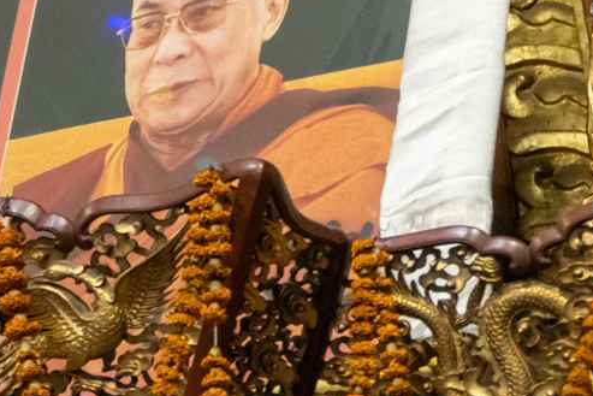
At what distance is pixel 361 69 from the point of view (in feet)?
20.2

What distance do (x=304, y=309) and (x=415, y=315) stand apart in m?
0.15

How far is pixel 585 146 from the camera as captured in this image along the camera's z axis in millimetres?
7124

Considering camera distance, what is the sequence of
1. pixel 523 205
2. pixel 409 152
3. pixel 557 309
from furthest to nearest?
pixel 523 205, pixel 409 152, pixel 557 309

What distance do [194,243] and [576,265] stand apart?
38cm

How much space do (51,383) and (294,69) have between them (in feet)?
4.69

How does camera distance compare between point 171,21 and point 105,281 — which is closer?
point 105,281

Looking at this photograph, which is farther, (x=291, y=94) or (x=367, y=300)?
(x=291, y=94)

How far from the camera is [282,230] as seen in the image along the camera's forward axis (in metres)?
4.86

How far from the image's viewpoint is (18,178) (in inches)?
254

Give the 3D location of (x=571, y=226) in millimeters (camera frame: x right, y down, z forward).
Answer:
(276, 29, 4690)

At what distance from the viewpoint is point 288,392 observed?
4.91 m

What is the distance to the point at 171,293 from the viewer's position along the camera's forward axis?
4.88 meters

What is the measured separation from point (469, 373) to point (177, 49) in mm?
1665

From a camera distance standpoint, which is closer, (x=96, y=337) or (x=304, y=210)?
(x=96, y=337)

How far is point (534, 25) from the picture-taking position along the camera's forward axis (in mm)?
7609

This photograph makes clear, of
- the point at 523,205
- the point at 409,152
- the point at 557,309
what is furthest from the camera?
the point at 523,205

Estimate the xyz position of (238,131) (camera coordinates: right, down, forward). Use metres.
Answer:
(-0.08, -0.09, 6.17)

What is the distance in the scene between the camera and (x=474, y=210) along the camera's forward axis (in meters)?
5.73

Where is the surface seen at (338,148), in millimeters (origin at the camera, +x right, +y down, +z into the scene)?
(54, -64, 6020)

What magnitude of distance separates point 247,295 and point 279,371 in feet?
0.41

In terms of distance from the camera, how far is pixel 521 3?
7081mm

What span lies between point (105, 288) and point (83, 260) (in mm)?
741
